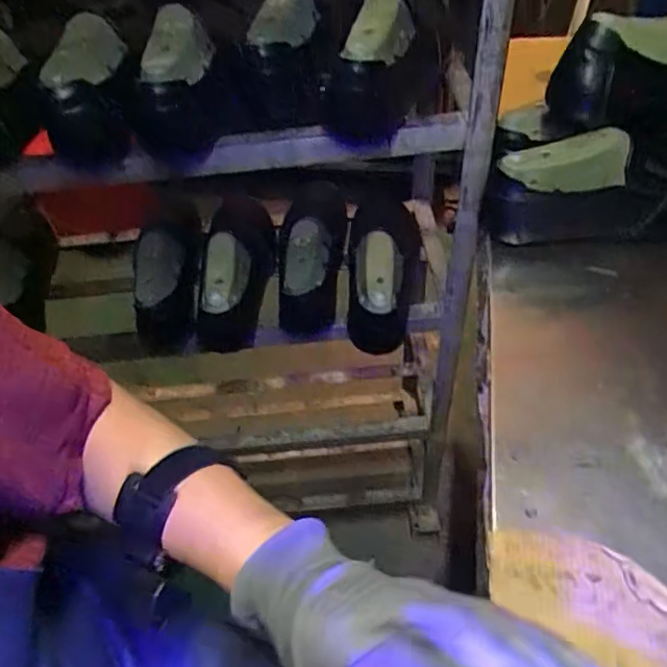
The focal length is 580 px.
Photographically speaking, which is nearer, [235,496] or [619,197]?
[235,496]

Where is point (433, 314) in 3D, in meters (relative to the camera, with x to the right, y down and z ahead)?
(0.126, -0.024, 0.738)

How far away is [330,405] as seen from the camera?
1.191 metres

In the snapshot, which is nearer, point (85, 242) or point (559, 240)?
point (559, 240)

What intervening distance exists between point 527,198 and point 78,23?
1.433 feet

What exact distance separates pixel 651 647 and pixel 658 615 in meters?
0.019

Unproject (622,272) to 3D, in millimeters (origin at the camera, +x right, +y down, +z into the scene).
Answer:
(287, -61, 578)

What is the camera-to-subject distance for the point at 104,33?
0.517 meters

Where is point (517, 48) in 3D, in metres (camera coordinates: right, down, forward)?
(0.274, -0.425, 0.867)

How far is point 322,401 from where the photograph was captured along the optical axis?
3.918 feet

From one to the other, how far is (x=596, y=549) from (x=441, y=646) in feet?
0.670

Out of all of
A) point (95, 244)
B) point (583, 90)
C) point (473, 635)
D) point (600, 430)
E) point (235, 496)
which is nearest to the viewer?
point (473, 635)

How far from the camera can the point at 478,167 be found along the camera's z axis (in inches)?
22.66

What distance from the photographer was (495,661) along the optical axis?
7.99 inches

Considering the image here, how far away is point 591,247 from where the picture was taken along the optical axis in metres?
0.571

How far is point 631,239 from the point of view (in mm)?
564

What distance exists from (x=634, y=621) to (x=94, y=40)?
0.599 meters

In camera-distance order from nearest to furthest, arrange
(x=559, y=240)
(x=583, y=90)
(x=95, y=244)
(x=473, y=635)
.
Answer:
(x=473, y=635)
(x=583, y=90)
(x=559, y=240)
(x=95, y=244)

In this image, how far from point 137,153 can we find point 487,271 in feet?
1.115

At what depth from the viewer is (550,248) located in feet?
1.892

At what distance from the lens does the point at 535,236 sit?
573mm

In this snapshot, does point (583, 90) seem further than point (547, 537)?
Yes

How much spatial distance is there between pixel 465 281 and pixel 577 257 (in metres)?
0.149
